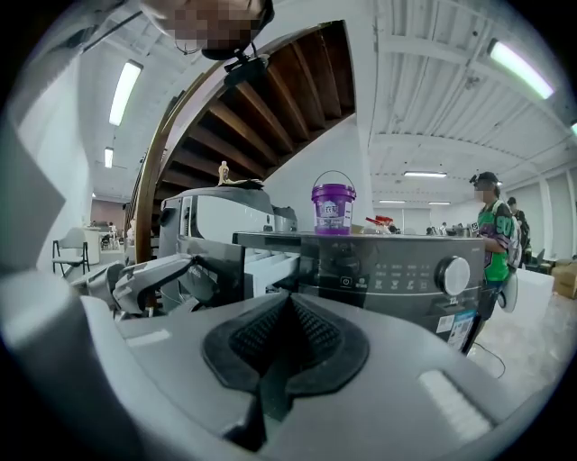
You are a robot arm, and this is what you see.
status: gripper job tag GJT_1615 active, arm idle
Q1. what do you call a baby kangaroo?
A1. a joey

Q2. Say which is nearer to the lens: the purple tub at column 332, row 205 or the spot at column 278, row 160.
A2. The purple tub at column 332, row 205 is closest.

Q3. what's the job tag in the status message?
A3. the job tag is GJT_1615.

Q4. Distance, the purple tub at column 332, row 205 to the spot at column 391, row 150, in feet? No need to be exact.
A4. About 10 feet, straight-line.

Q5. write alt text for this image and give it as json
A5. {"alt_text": "wide-angle gripper view of a dark washing machine with a purple bucket on top, with a wooden staircase behind and people in a bright white room"}

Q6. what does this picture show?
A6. it's a fisheye view past a gripper's dark jaws toward a dark washing machine with a purple bucket on top, in a big white room with a staircase.

Q7. Give me the range from the camera to the spot at column 391, row 150. In feet, please. No need to be exact.
A7. The spot at column 391, row 150 sits about 7 feet away.

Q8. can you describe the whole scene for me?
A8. a gripper with dark textured jaws is in the foreground, facing a dark appliance with a round silver knob and a purple bucket on top. behind it there's a brown staircase and a large white room with strip lights on the ceiling. people are standing around, including one in a green and dark top on the right.

